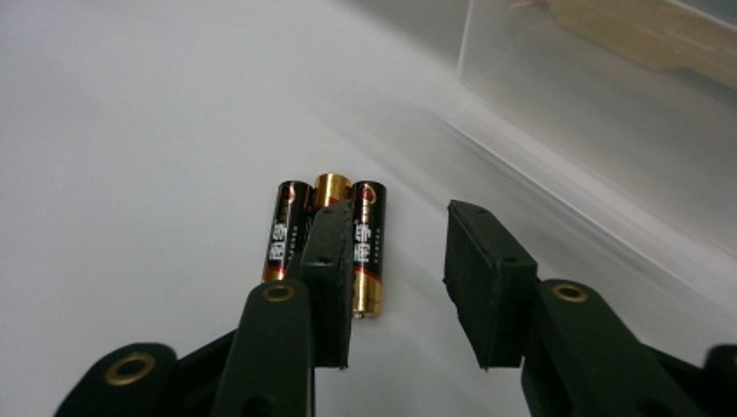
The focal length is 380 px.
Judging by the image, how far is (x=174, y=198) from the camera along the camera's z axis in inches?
6.27

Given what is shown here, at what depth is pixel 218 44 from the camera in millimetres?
194

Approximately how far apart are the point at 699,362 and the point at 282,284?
0.453 feet

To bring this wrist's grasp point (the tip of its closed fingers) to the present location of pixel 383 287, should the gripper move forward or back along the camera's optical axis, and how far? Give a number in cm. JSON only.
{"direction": "forward", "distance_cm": 2.6}

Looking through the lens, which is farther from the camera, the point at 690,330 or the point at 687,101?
the point at 687,101

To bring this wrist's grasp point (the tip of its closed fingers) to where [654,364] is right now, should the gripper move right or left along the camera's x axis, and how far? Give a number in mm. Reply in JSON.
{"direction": "right", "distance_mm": 32}

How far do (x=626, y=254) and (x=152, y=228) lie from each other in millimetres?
185

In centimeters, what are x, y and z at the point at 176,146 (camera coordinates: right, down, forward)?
(-8.6, -2.8, 17.0)

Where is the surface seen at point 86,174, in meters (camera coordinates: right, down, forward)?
(-0.125, -0.016, 0.167)

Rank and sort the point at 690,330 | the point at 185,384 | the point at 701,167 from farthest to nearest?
the point at 701,167 → the point at 690,330 → the point at 185,384

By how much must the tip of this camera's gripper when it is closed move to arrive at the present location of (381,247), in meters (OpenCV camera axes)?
(-0.004, 0.006, 0.028)

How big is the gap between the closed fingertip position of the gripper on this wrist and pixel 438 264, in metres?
0.036

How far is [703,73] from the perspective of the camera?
16.0 centimetres

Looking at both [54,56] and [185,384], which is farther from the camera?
[54,56]

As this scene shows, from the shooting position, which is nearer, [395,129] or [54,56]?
[395,129]

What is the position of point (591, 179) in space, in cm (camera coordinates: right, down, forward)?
(9.0, -1.2, 15.0)

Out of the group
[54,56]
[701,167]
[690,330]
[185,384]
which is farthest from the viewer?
[54,56]

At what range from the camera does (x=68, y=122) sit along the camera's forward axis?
180 millimetres

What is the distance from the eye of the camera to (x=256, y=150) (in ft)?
0.545

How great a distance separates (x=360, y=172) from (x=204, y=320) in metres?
0.083

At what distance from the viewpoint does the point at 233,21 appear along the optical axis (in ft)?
0.656

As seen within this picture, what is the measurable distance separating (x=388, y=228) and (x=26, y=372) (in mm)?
140

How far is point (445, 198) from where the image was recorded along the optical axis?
0.151 m

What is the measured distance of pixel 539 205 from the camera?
0.483 ft

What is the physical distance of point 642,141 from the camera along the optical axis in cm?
15.6

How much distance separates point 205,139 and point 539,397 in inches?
6.32

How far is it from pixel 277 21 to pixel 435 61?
87mm
